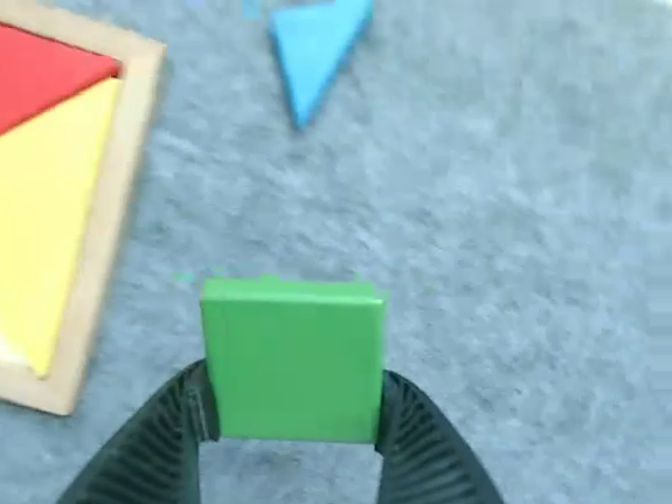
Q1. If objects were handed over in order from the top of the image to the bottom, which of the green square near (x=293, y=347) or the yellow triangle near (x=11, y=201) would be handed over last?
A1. the green square

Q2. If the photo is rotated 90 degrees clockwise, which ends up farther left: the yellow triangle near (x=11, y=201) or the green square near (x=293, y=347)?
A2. the green square

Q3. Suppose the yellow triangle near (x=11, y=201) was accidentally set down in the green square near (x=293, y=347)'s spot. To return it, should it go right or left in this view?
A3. left

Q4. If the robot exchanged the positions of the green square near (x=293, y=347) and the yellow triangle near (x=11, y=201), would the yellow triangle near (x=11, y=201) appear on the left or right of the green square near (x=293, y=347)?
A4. right

